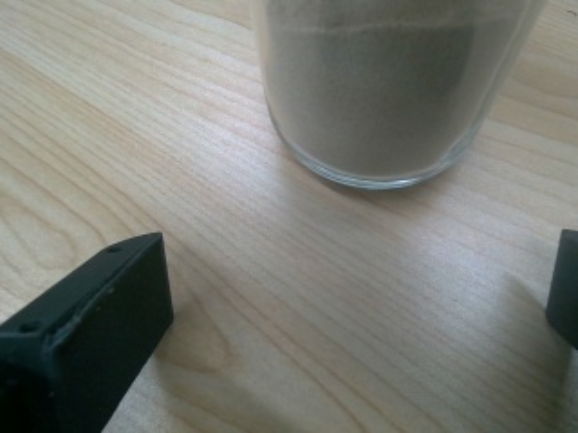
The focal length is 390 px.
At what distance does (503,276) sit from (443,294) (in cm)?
2.2

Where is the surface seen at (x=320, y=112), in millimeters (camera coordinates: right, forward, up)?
(9, 109, 29)

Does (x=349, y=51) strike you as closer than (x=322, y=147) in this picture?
Yes

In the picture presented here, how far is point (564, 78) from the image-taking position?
0.536ft

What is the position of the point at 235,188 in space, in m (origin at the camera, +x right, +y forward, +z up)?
(-0.019, 0.148, 0.010)

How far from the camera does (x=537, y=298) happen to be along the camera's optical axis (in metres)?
0.121

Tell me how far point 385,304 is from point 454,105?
2.50 inches

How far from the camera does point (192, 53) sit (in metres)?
0.184

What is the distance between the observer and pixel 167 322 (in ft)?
0.309

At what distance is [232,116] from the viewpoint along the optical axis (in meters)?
0.164

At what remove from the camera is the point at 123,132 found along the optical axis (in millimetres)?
164

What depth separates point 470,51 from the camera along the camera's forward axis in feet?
0.271

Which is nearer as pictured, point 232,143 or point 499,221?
point 499,221

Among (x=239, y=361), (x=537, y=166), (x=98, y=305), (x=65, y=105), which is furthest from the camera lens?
(x=65, y=105)

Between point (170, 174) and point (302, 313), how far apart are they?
73mm

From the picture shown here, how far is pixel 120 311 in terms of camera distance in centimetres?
7.4

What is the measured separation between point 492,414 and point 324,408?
0.157 ft

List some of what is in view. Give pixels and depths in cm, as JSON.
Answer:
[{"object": "powder jar", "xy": [391, 89], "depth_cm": 9.2}]
